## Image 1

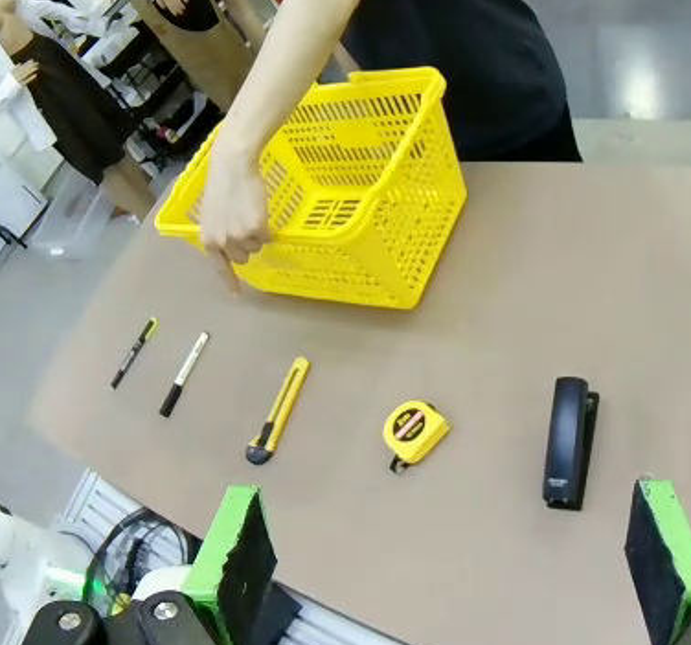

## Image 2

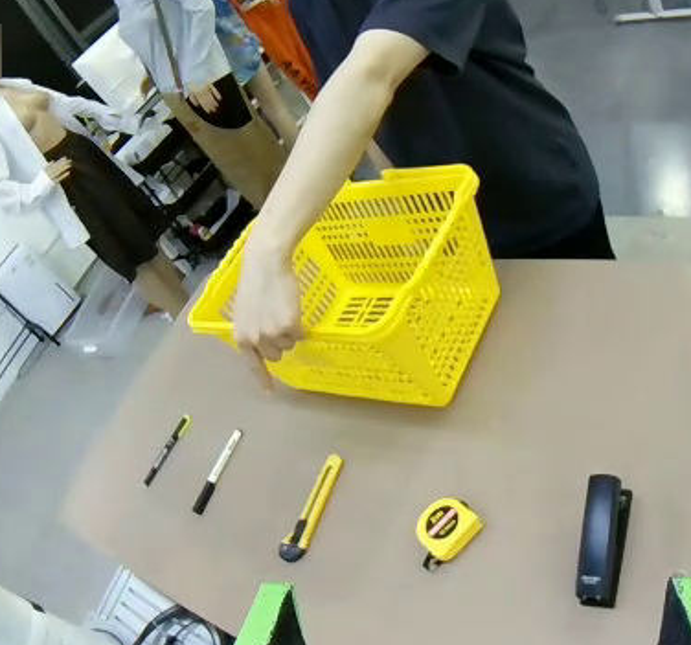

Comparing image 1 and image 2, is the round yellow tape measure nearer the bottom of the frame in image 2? yes
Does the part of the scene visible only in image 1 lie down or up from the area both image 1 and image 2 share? down
